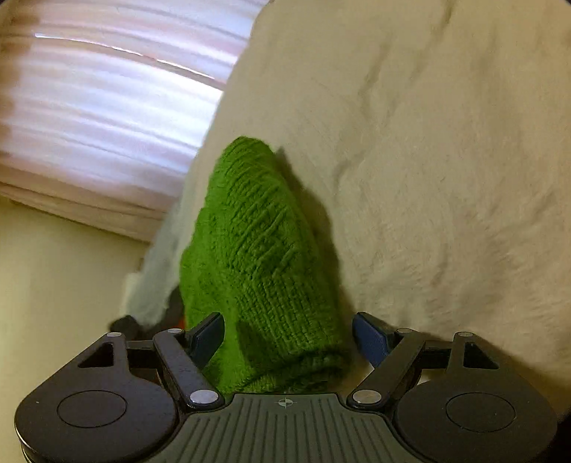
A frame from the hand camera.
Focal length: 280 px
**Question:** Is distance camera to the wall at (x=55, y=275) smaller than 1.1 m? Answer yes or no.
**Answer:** no

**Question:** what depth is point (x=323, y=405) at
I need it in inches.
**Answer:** 2.2 in

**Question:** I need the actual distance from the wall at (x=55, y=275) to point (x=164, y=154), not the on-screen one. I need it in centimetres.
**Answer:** 121.5 cm

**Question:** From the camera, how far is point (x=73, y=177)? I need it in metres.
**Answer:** 1.642 m

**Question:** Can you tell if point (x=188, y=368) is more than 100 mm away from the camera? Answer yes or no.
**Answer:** no

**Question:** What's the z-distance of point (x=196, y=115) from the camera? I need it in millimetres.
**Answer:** 1680 mm

